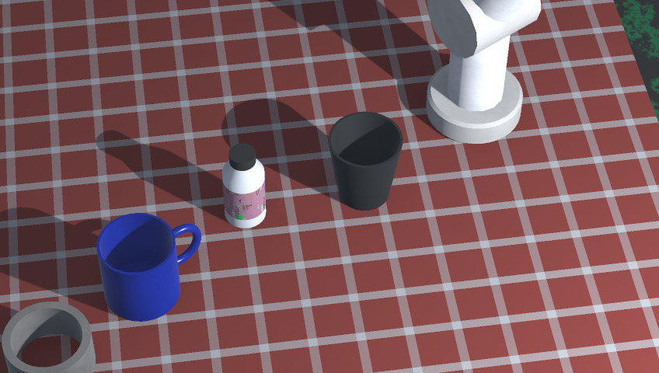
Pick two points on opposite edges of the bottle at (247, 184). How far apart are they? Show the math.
Physical span ≈ 4.6 cm
Opposite edges: (223, 186), (264, 184)
Span in the image = √((264 - 223)² + (186 - 184)²) = 41 px
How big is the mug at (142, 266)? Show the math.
Physical span ≈ 11.8 cm
Opposite edges: (131, 320), (154, 216)
Span in the image = √((154 - 131)² + (320 - 216)²) = 107 px
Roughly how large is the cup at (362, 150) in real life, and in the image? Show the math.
Physical span ≈ 11.2 cm
Opposite edges: (347, 205), (373, 112)
Span in the image = √((373 - 347)² + (205 - 112)²) = 97 px
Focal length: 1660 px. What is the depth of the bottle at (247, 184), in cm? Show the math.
Distance from the camera = focal length · physical span / span in the image = 1660 · 4.6 / 41 = 186.2 cm
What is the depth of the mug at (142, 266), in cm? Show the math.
Distance from the camera = focal length · physical span / span in the image = 1660 · 11.8 / 107 = 183.1 cm
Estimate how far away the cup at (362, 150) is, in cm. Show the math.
Distance from the camera = focal length · physical span / span in the image = 1660 · 11.2 / 97 = 191.7 cm
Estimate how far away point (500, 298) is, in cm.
185.2
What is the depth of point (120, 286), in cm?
178.5
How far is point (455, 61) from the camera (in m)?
1.944
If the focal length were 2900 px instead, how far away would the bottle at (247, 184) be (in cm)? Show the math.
Distance from the camera = focal length · physical span / span in the image = 2900 · 4.6 / 41 = 325.4 cm
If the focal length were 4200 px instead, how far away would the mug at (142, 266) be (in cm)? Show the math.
Distance from the camera = focal length · physical span / span in the image = 4200 · 11.8 / 107 = 463.2 cm
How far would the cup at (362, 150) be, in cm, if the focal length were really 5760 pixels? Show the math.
Distance from the camera = focal length · physical span / span in the image = 5760 · 11.2 / 97 = 665.1 cm
